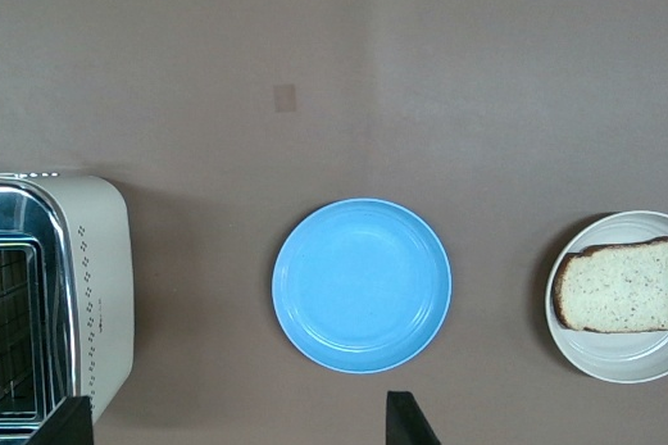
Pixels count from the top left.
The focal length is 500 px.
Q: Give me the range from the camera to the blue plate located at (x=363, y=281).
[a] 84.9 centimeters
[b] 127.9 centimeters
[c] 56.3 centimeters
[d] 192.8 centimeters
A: [c]
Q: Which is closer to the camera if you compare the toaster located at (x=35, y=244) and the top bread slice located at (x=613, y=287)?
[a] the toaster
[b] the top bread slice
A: [a]
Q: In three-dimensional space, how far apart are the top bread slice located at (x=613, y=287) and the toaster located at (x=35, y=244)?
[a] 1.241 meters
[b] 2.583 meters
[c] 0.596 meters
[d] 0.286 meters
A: [c]
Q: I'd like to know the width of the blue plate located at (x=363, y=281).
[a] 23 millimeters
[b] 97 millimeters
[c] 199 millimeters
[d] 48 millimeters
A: [c]
